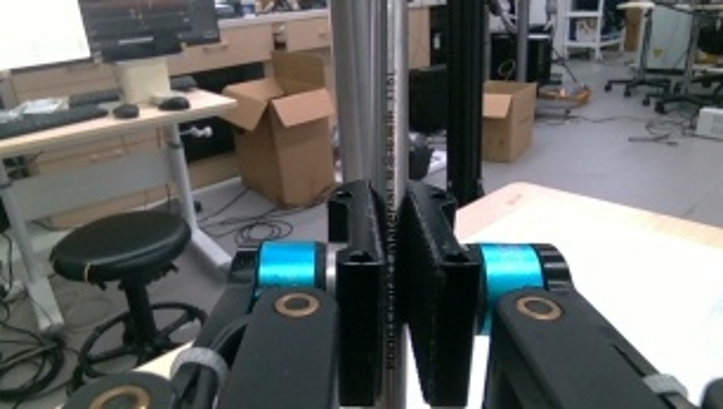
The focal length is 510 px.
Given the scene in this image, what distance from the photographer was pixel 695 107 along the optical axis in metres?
3.658

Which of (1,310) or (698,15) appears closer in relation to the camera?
(1,310)

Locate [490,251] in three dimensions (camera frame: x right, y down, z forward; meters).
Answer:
(0.021, 0.008, 0.085)

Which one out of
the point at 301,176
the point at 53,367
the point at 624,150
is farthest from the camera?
the point at 624,150

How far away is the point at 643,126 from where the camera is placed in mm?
3381

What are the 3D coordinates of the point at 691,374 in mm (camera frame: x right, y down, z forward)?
(257, 133, 410)

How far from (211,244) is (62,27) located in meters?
0.894

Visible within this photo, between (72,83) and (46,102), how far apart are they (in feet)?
1.425

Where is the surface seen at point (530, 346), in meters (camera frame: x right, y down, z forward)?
(0.021, 0.017, 0.064)

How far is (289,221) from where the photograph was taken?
231.0cm

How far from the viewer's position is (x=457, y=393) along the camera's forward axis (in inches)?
3.43

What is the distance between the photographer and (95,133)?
1.403 meters

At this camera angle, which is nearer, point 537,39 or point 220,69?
point 220,69

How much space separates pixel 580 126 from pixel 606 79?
1.366 m

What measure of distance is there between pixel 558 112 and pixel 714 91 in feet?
3.534

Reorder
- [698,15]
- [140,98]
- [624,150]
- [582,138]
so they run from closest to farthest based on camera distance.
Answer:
1. [140,98]
2. [624,150]
3. [582,138]
4. [698,15]

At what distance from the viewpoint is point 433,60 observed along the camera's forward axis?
3.527 meters

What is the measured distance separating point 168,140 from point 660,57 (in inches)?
158.39

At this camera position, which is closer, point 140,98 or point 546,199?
point 546,199

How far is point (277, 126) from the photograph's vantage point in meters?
2.260

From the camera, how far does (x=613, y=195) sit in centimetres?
239.9

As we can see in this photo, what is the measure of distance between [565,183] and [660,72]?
237.5 cm

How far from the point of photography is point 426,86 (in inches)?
125.84
